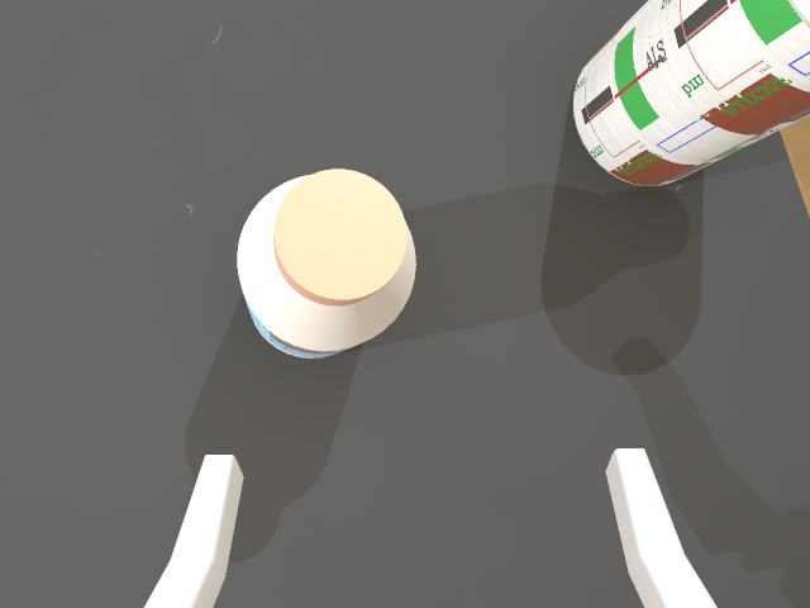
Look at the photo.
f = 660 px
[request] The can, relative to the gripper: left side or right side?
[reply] Right
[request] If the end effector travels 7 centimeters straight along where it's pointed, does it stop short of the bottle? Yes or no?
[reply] No
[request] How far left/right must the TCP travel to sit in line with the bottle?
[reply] 2.1 centimeters to the left
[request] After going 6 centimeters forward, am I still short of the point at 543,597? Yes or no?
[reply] No
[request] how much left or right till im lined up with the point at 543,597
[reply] 5.1 centimeters to the right
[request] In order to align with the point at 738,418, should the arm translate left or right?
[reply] Right
